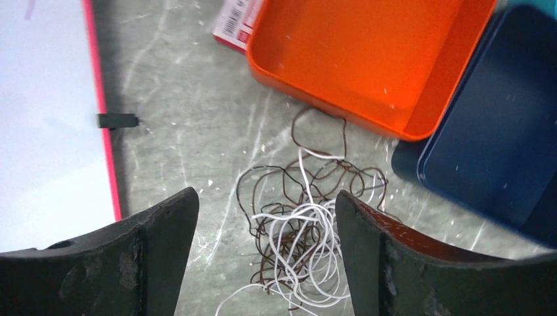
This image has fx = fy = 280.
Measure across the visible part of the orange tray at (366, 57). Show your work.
Physical size ≈ 18.6 cm
Opposite edges: (251, 70), (464, 70)
Size in the image = 464 - 251 = 213 px
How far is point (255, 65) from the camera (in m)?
0.235
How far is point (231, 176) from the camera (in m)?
0.303
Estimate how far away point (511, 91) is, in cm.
31.0
